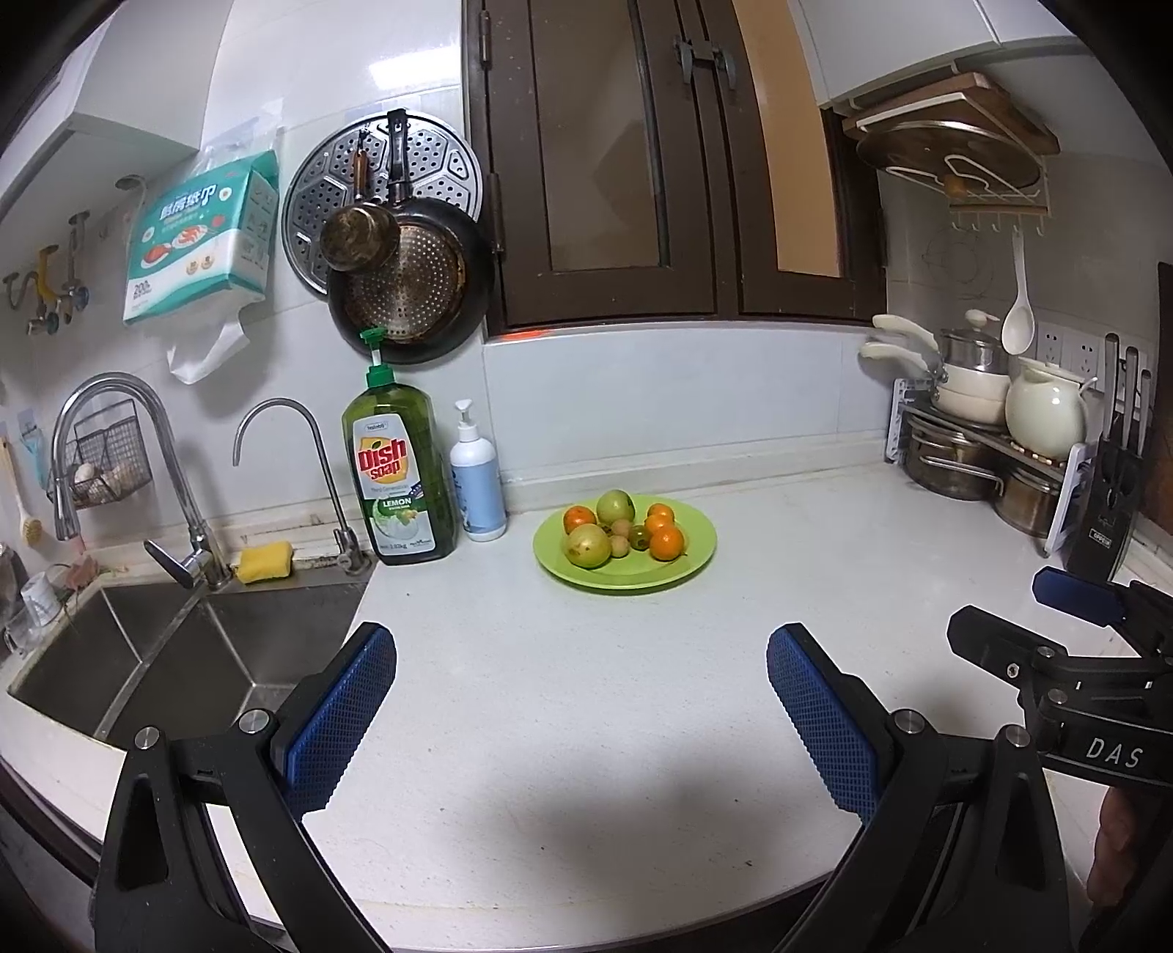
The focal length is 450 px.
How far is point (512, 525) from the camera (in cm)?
63.0
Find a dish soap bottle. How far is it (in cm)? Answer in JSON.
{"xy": [399, 469], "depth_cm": 49.5}
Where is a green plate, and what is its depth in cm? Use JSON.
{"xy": [689, 561], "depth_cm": 48.4}
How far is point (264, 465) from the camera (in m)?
0.58
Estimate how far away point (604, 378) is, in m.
0.62
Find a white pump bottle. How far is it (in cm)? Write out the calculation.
Pixel: (477, 477)
Edge pixels: (452, 474), (498, 466)
Size in pixels = √((498 − 452)² + (474 − 466)²) = 47 px
Real size ≈ 6.0 cm
Distance = focal length × real size ÷ size in pixels = 450 × 6.0 ÷ 47 = 57.4 cm
